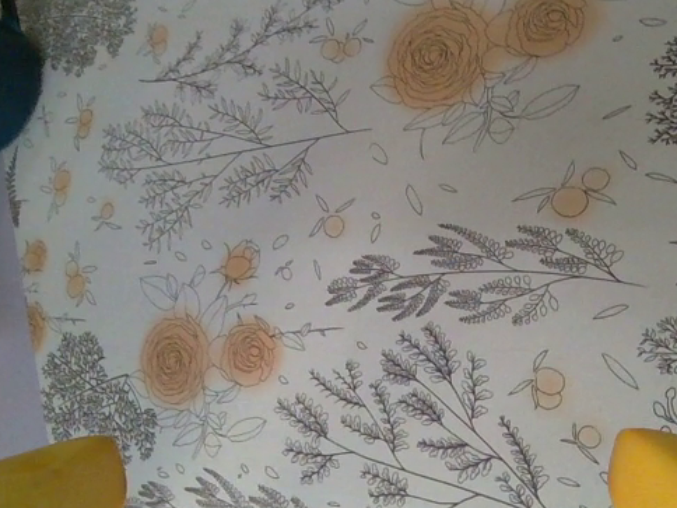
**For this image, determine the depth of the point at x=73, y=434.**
Approx. 10.8in.

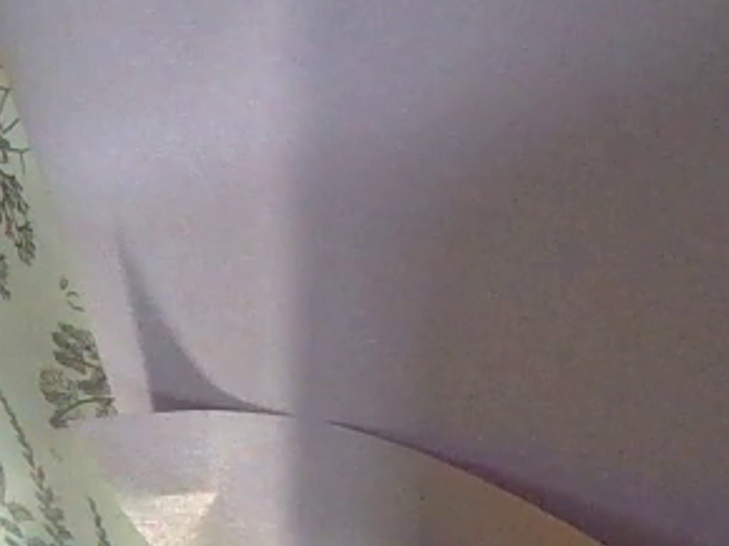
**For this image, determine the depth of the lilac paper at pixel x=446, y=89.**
Approx. 2.8in.

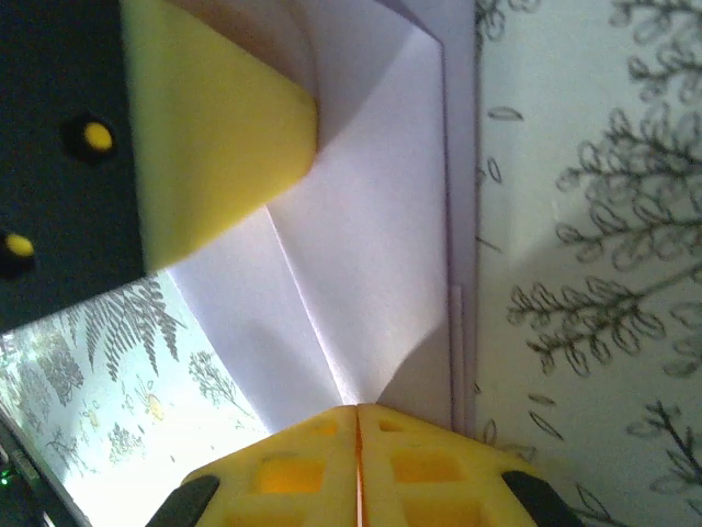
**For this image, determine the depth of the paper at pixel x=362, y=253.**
Approx. 3.2in.

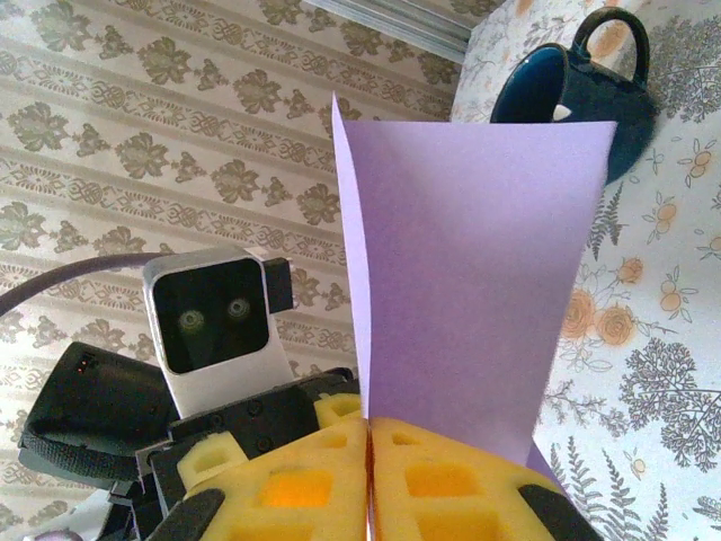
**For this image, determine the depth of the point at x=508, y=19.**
Approx. 22.2in.

